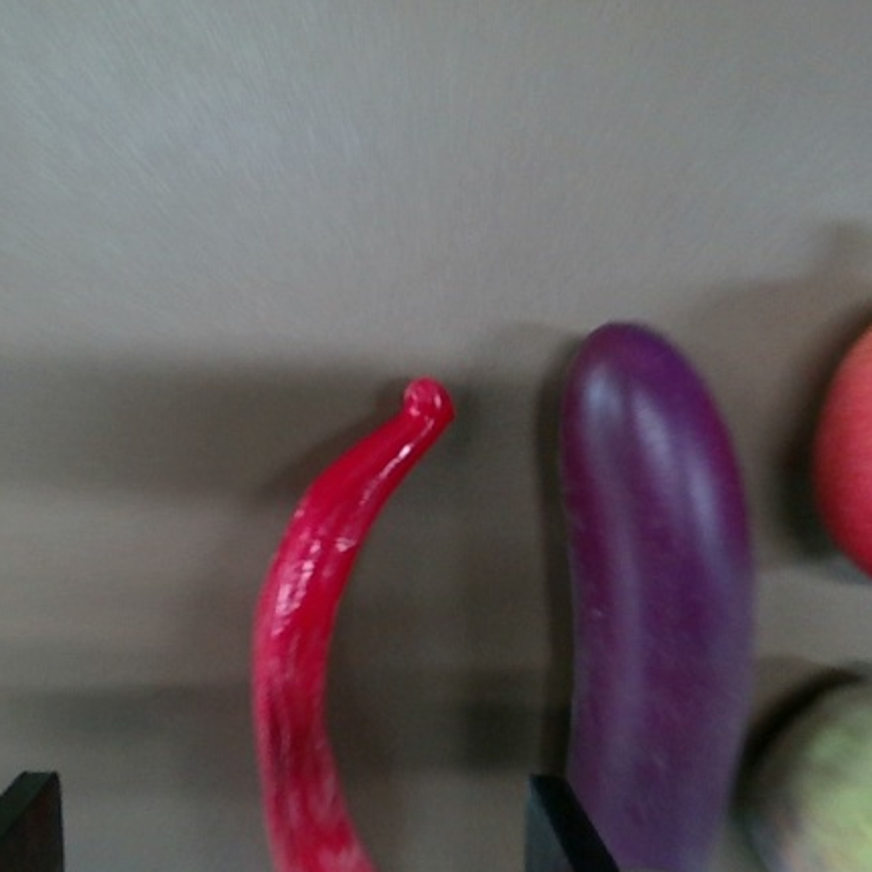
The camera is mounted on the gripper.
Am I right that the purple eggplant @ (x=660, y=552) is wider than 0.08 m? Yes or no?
no
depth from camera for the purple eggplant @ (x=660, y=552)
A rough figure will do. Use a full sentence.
The estimated depth of the purple eggplant @ (x=660, y=552) from the camera is 6 in.
